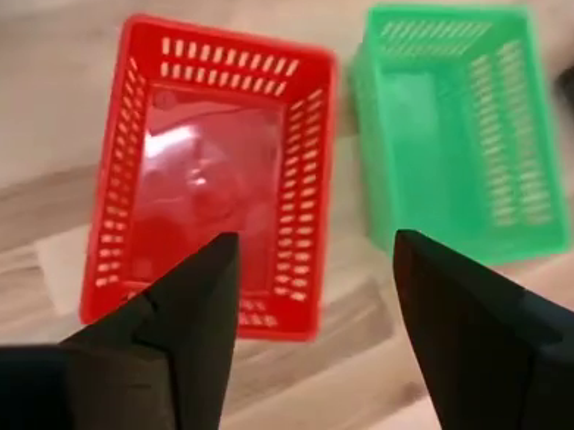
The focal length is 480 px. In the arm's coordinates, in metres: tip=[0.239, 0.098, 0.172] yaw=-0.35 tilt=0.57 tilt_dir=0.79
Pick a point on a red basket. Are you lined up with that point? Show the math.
Red basket: at (210, 173)
Where the gripper would land: (210, 251)
Error right in the image: about -0.001 m
Error up in the image: about 0.047 m
Image right, in the arm's axes = (cos(yaw), sin(yaw)) = (cos(-0.35), sin(-0.35)) = (0.939, -0.343)
Image up, in the arm's axes = (-sin(yaw), cos(yaw)) = (0.343, 0.939)
Move = error right * image right + error up * image up = -0.001 * (0.939, -0.343) + 0.047 * (0.343, 0.939) = (0.015, 0.044) m
New position = tip + move = (0.239, 0.098) + (0.015, 0.044) = (0.254, 0.142) m
Length of the move = sqrt(0.015^2 + 0.044^2) = 0.046 m
Lined up (within 0.02 m)? 0.046 >= 0.02, so no
